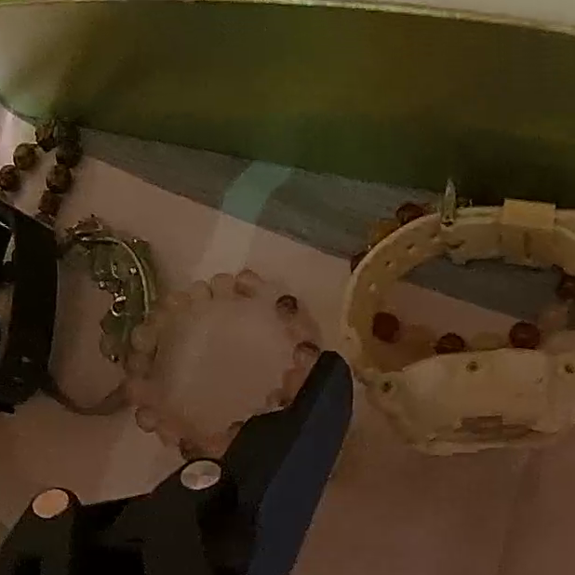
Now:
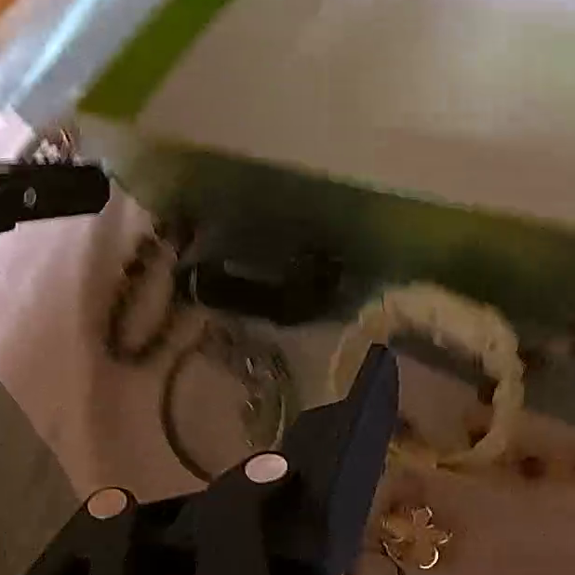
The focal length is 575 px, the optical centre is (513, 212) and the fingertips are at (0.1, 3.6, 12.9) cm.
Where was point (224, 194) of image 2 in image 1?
[109, 85]
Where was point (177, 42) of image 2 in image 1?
out of view
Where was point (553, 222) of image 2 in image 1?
[471, 14]
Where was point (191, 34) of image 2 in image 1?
out of view
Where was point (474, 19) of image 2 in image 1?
out of view
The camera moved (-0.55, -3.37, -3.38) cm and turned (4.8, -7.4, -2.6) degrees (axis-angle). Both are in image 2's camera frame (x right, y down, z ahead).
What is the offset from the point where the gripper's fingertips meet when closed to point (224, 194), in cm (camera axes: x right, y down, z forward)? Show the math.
In image 1: (109, 85)
Lens distortion: too large to triangulate
Depth by eye ~ 20.2 cm
Right of the camera ~ -11.1 cm
Down from the camera ~ -0.7 cm
Offset = (right, down, depth) - fingertips = (-11.1, -0.7, 20.2) - (0.1, 3.6, 12.9) = (-11.2, -4.3, 7.3) cm
Would the fingertips close on that exact spot? no
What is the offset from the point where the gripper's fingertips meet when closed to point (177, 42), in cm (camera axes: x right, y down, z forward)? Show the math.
In image 1: out of view, so can't triangulate
Depth by eye ~ 25.4 cm
Right of the camera ~ -17.6 cm
Down from the camera ~ -8.9 cm
Offset = (right, down, depth) - fingertips = (-17.6, -8.9, 25.4) - (0.1, 3.6, 12.9) = (-17.7, -12.5, 12.5) cm
Would the fingertips close on that exact spot? no
